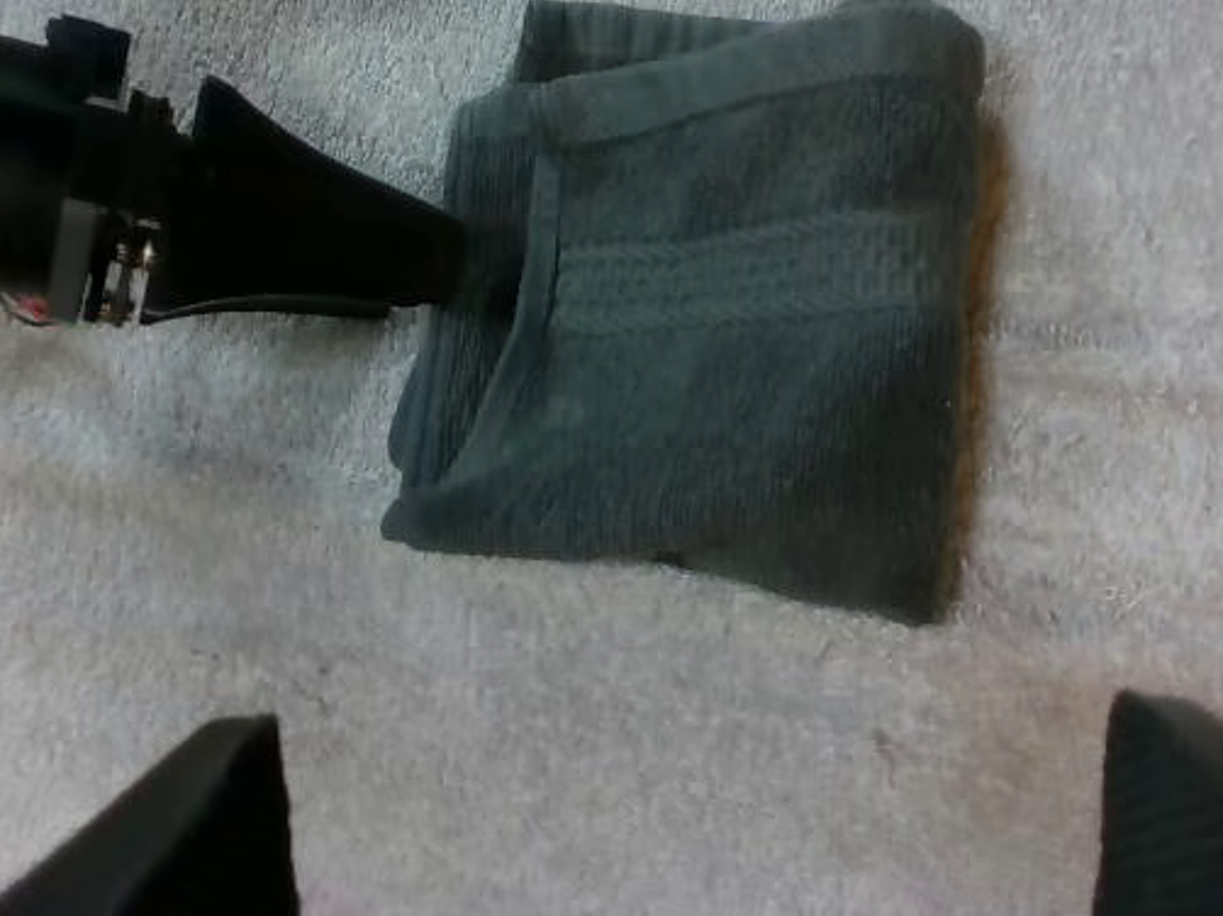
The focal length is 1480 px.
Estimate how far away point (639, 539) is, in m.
0.383
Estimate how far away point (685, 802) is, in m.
0.364
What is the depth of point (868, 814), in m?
0.347
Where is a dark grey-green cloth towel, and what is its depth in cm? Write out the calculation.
Position in the image: (690, 361)
Edges: (659, 558), (737, 23)
Apparent span = √((737 − 659)² + (558 − 23)²) = 541 px
True span ≈ 14.7 cm
Distance = focal length × true span ÷ apparent span = 1480 × 14.7 ÷ 541 = 40.2 cm
